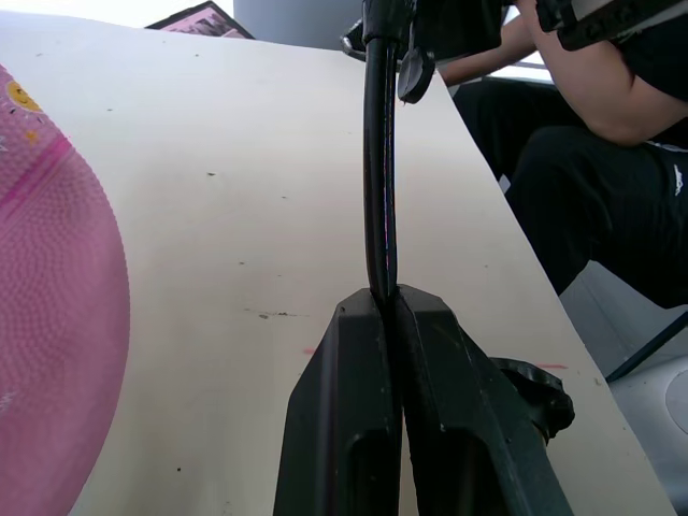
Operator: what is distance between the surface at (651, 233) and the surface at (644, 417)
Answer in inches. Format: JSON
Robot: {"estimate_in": 16.0}
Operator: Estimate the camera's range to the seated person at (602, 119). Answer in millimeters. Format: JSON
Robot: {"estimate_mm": 629}
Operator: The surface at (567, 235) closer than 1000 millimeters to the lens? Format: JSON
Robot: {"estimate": true}
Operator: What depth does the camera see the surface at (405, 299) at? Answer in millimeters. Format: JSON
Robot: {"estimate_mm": 83}
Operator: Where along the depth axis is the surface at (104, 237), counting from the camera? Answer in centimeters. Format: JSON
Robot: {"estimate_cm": 13.5}
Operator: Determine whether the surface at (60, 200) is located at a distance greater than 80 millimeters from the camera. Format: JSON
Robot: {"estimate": true}
